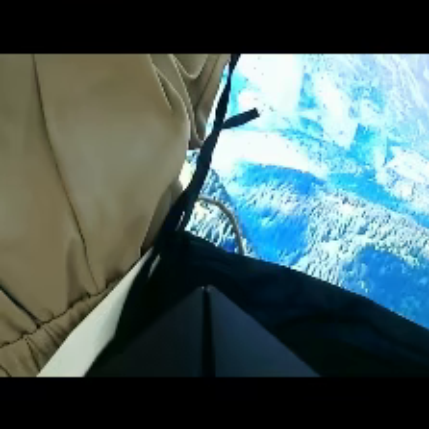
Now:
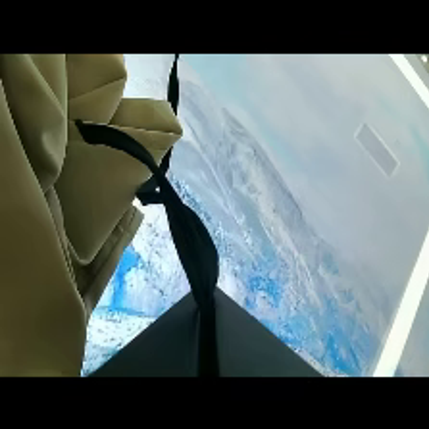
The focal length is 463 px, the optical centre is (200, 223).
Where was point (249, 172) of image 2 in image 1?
out of view
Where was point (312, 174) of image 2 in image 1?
out of view
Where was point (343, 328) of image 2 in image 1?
out of view
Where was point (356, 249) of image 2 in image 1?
out of view
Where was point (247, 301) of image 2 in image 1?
[350, 110]
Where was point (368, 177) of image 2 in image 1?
out of view
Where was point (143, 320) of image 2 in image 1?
[254, 134]
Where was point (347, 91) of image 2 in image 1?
out of view
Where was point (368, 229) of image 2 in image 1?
out of view
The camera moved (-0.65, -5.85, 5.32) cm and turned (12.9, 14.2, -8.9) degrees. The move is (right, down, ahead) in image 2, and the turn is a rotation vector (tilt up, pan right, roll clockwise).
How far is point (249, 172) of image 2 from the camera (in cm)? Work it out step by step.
Same point in image 1: out of view, so can't triangulate
Estimated depth ≈ 44.4 cm
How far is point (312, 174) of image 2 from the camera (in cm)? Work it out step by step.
Same point in image 1: out of view, so can't triangulate
Estimated depth ≈ 48.8 cm
